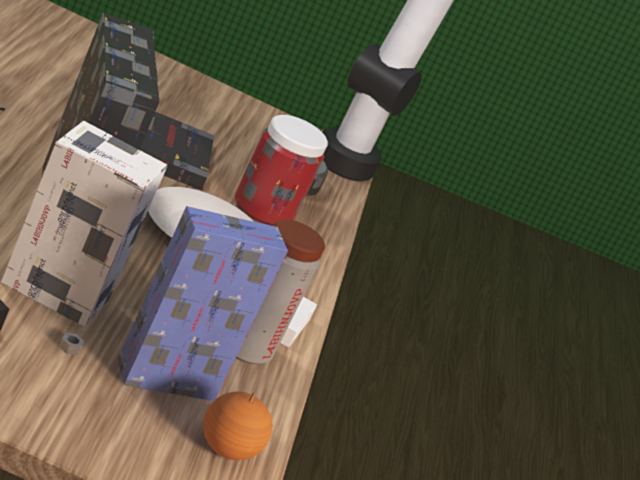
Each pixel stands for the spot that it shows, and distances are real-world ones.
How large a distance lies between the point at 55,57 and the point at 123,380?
665 millimetres

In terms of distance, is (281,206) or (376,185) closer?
(281,206)

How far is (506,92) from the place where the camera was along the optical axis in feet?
14.338

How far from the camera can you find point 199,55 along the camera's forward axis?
4.357 meters

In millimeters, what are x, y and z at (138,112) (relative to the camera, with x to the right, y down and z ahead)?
(-177, -125, 1527)

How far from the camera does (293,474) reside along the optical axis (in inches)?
119.15

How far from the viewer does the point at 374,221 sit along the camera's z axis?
4.138 meters

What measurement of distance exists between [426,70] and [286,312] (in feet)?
9.434

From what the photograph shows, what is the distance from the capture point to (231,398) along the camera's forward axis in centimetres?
140.8

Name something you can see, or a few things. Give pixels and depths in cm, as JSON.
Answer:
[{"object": "nut", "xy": [71, 343], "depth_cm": 145.6}, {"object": "jar", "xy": [281, 170], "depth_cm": 180.7}]

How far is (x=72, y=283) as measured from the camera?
1492 mm

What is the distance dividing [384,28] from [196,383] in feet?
9.609

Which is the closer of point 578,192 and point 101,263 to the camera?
point 101,263

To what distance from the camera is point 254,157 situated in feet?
6.004

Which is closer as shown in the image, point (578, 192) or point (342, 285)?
point (342, 285)

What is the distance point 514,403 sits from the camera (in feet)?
11.903

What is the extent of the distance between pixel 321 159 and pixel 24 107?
35.5 centimetres

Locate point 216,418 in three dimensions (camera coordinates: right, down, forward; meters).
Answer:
(-0.093, 0.160, 1.399)
